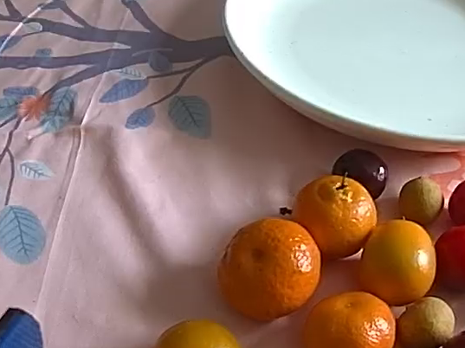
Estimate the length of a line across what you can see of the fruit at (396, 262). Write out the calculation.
True size ≈ 3.5 cm
Opposite edges: (361, 250), (435, 275)
Size in pixels = √((435 - 361)² + (275 - 250)²) = 78 px
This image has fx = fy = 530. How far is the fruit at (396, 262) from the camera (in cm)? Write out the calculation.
Depth = focal length · true size / size in pixels = 530 · 3.5 / 78 = 23.8 cm
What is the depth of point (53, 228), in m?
0.268
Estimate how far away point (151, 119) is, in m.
0.328
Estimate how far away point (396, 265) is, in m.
0.225
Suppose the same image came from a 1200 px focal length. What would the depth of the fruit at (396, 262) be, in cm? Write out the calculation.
Depth = focal length · true size / size in pixels = 1200 · 3.5 / 78 = 53.8 cm
